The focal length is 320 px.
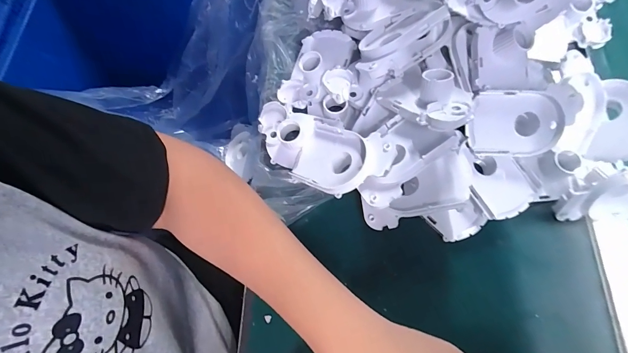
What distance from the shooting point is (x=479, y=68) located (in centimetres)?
31.6

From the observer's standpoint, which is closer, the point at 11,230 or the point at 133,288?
the point at 11,230

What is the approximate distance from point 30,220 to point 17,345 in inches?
2.64

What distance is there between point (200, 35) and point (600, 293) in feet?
2.565

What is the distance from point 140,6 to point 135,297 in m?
0.718

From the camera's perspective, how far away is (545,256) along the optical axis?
12.73 inches

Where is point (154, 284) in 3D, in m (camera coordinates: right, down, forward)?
(-0.140, 0.095, 0.278)

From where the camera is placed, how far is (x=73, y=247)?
203 millimetres

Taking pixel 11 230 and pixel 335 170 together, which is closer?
pixel 11 230

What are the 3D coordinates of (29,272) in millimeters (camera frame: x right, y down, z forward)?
(-160, 54, 178)

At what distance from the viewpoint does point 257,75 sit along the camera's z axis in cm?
49.8

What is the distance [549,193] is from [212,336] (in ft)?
1.345

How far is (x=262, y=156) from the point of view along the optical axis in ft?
1.208

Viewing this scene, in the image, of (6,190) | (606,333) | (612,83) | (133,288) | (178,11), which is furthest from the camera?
(178,11)

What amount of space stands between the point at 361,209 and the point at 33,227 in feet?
0.825

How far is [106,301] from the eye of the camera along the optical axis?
0.211 m

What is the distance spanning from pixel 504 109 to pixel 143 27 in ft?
2.717

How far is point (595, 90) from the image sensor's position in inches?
13.18

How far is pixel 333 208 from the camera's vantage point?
324 mm

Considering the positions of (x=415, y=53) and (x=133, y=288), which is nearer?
(x=133, y=288)

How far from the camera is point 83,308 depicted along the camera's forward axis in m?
0.197

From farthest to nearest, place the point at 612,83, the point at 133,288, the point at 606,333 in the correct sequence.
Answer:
the point at 612,83
the point at 606,333
the point at 133,288

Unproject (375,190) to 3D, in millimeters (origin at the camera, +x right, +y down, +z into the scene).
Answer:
(55, 13, 286)
